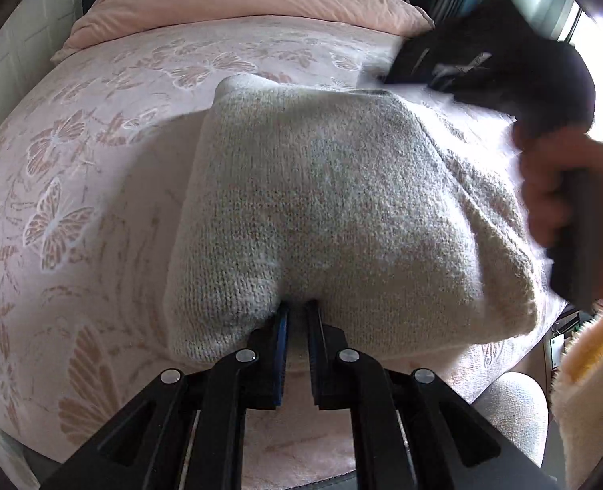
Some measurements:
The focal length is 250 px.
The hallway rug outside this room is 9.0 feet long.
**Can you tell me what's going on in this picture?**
A folded, light grey knitted item lies on pale pink patterned bedding, with black gripper jaws in front of it and a hand holding a blurry dark device at the right.

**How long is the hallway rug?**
9.0 feet

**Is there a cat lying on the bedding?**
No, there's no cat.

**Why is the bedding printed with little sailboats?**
It isn't; the print shows butterflies.

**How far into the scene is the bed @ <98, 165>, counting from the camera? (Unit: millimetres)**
178 millimeters.

